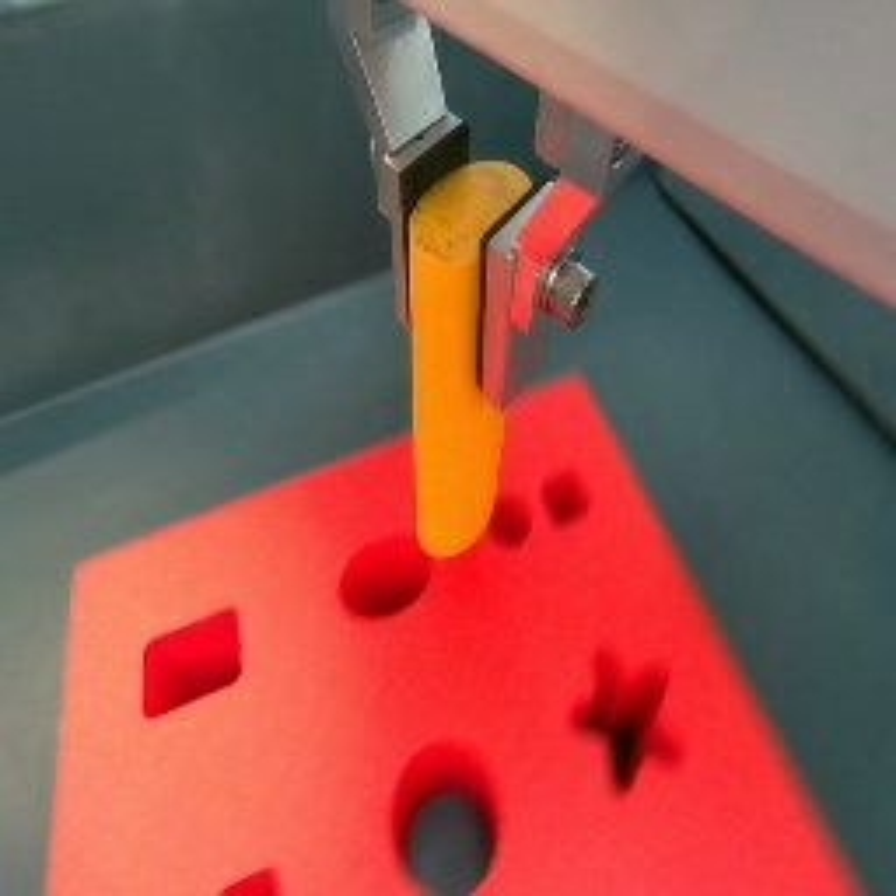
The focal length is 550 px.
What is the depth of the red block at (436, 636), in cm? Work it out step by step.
Real size ≈ 24.2 cm
Edge pixels: (71, 636), (719, 636)
Size in pixels = 719 - 71 = 648 px
Depth = focal length × real size / size in pixels = 550 × 24.2 / 648 = 20.5 cm
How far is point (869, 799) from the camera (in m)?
0.216
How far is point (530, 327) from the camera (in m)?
0.128
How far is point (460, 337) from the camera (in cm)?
13.6
